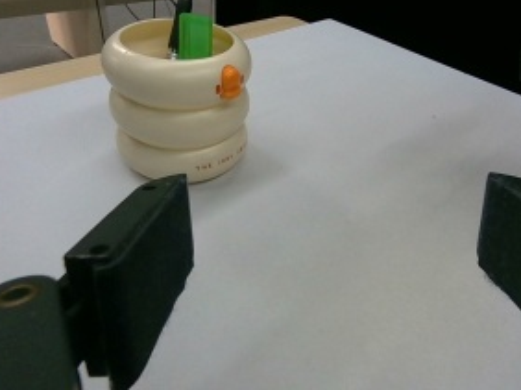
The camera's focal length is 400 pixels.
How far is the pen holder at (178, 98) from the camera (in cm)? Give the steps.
True size: about 9.7 cm
Edges: (109, 100), (248, 100)
Size in pixels = 248 - 109 = 139 px
Depth = focal length * true size / size in pixels = 400 * 9.7 / 139 = 27.9 cm
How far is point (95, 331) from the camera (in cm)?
6.7
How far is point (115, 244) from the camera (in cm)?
6.8
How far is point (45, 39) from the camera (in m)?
2.027
